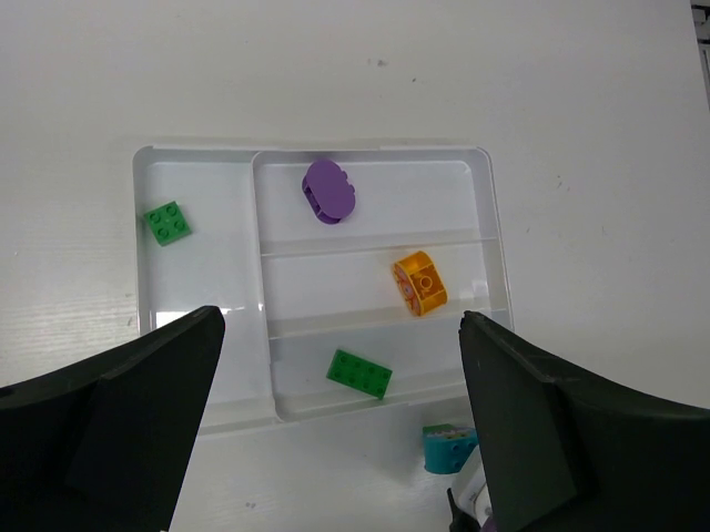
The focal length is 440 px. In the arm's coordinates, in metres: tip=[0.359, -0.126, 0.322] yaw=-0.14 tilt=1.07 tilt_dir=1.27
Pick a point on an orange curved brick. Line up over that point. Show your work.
Orange curved brick: at (419, 283)
Where the gripper would land: (265, 333)
Error right in the picture: about 0.151 m
Error up in the picture: about 0.053 m
Picture right, in the arm's axes = (cos(yaw), sin(yaw)) = (cos(-0.14), sin(-0.14)) = (0.990, -0.140)
Picture up, in the arm's axes = (-sin(yaw), cos(yaw)) = (0.140, 0.990)
Move = error right * picture right + error up * picture up = 0.151 * (0.990, -0.140) + 0.053 * (0.140, 0.990) = (0.157, 0.031) m
Goal = tip + move = (0.359, -0.126) + (0.157, 0.031) = (0.516, -0.095) m
Length of the move = sqrt(0.157^2 + 0.031^2) = 0.160 m
Lined up to begin with (within 0.02 m)? 0.160 >= 0.02, so no
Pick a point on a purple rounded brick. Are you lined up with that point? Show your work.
Purple rounded brick: at (328, 191)
Where the gripper would land: (265, 333)
Error right in the picture: about 0.055 m
Error up in the picture: about 0.143 m
Picture right, in the arm's axes = (cos(yaw), sin(yaw)) = (cos(-0.14), sin(-0.14)) = (0.990, -0.140)
Picture up, in the arm's axes = (-sin(yaw), cos(yaw)) = (0.140, 0.990)
Move = error right * picture right + error up * picture up = 0.055 * (0.990, -0.140) + 0.143 * (0.140, 0.990) = (0.074, 0.134) m
Goal = tip + move = (0.359, -0.126) + (0.074, 0.134) = (0.433, 0.008) m
Length of the move = sqrt(0.074^2 + 0.134^2) = 0.153 m
Lined up (within 0.02 m)? 0.153 >= 0.02, so no
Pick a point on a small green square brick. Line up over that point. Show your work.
Small green square brick: at (166, 223)
Where the gripper would land: (265, 333)
Error right in the picture: about -0.097 m
Error up in the picture: about 0.100 m
Picture right, in the arm's axes = (cos(yaw), sin(yaw)) = (cos(-0.14), sin(-0.14)) = (0.990, -0.140)
Picture up, in the arm's axes = (-sin(yaw), cos(yaw)) = (0.140, 0.990)
Move = error right * picture right + error up * picture up = -0.097 * (0.990, -0.140) + 0.100 * (0.140, 0.990) = (-0.082, 0.113) m
Goal = tip + move = (0.359, -0.126) + (-0.082, 0.113) = (0.277, -0.013) m
Length of the move = sqrt((-0.082)^2 + 0.113^2) = 0.140 m
Lined up to begin with (within 0.02 m)? 0.140 >= 0.02, so no
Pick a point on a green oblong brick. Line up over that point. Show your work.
Green oblong brick: at (359, 374)
Where the gripper would land: (265, 333)
Error right in the picture: about 0.099 m
Error up in the picture: about -0.041 m
Picture right, in the arm's axes = (cos(yaw), sin(yaw)) = (cos(-0.14), sin(-0.14)) = (0.990, -0.140)
Picture up, in the arm's axes = (-sin(yaw), cos(yaw)) = (0.140, 0.990)
Move = error right * picture right + error up * picture up = 0.099 * (0.990, -0.140) + (-0.041) * (0.140, 0.990) = (0.092, -0.054) m
Goal = tip + move = (0.359, -0.126) + (0.092, -0.054) = (0.451, -0.180) m
Length of the move = sqrt(0.092^2 + (-0.054)^2) = 0.107 m
Lined up to begin with (within 0.02 m)? 0.107 >= 0.02, so no
